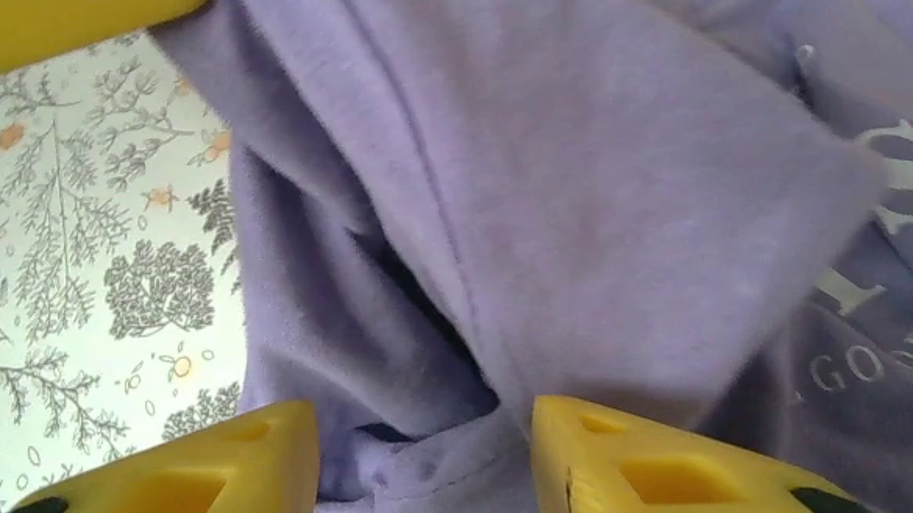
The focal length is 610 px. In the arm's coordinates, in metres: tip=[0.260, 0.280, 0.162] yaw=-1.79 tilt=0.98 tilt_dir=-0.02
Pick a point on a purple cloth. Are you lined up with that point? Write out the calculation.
Purple cloth: pixel (529, 175)
Spot straight below the gripper: (470, 449)
Offset right in the picture ≈ 0.021 m
Offset up in the picture ≈ 0.035 m
Picture right, in the arm's axes = (cos(yaw), sin(yaw)) = (cos(-1.79), sin(-1.79)) = (-0.217, -0.976)
Picture up, in the arm's axes = (-sin(yaw), cos(yaw)) = (0.976, -0.217)
Move = offset right * picture right + offset up * picture up = 0.021 * (-0.217, -0.976) + 0.035 * (0.976, -0.217) = (0.030, -0.028) m
New position = tip + move = (0.260, 0.280) + (0.030, -0.028) = (0.290, 0.252) m
Length of the move = sqrt(0.030^2 + (-0.028)^2) = 0.041 m
Lined up (within 0.02 m)? 0.041 >= 0.02, so no
